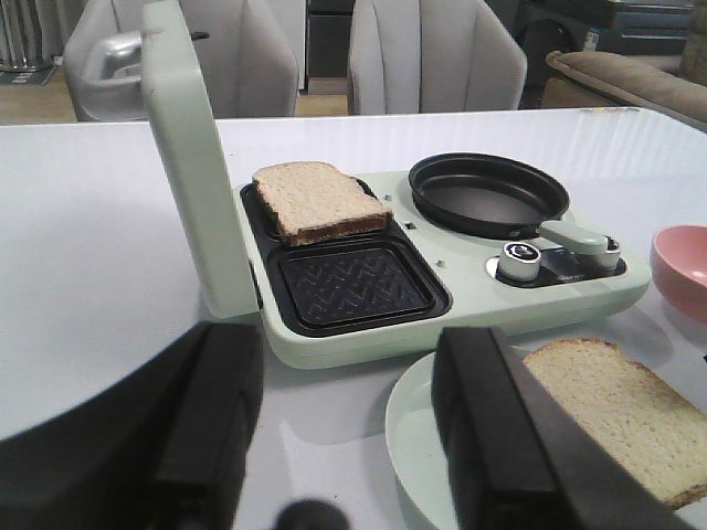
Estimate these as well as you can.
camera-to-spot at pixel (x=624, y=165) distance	853 millimeters
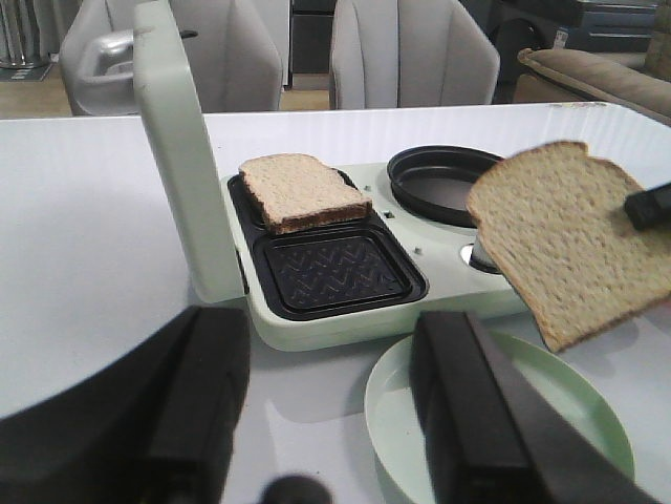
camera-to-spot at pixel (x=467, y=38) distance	1383 millimeters
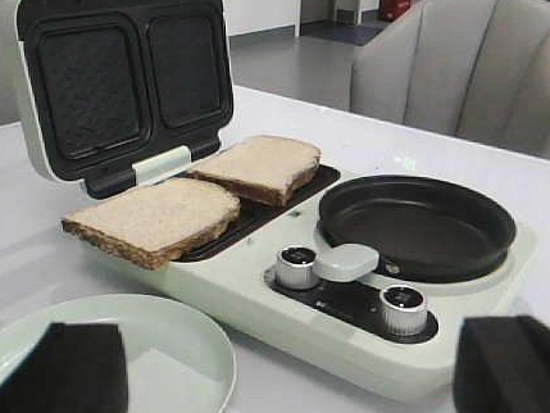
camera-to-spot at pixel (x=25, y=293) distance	552 millimeters
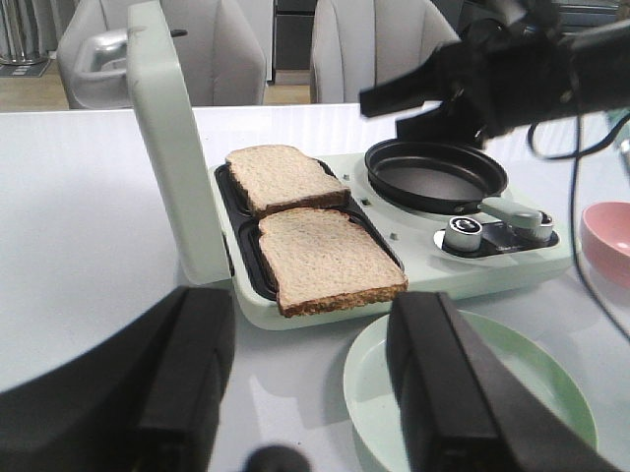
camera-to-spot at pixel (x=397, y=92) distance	369 millimeters
